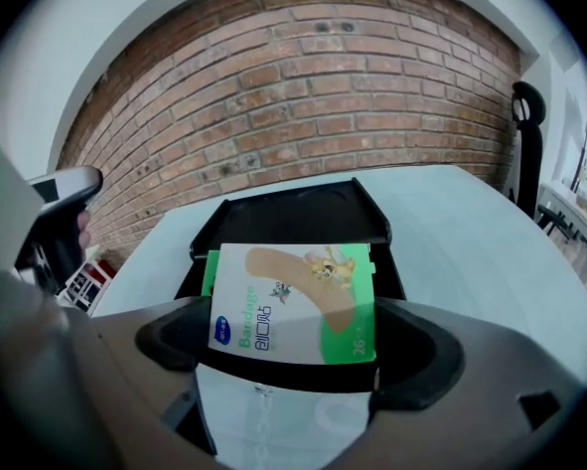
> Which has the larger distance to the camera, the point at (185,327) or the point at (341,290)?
The point at (341,290)
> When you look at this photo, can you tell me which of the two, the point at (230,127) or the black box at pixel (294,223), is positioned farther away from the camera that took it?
The point at (230,127)
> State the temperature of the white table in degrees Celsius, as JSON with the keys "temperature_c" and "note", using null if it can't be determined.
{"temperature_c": null, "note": "The table's temperature can't be told from a photo."}
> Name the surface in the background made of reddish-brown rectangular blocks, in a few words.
A brick wall
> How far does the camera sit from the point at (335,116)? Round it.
Approx. 13 in
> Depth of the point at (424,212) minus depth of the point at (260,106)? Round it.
Approx. -3 in
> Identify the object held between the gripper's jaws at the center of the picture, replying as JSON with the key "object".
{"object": "box of bandages"}
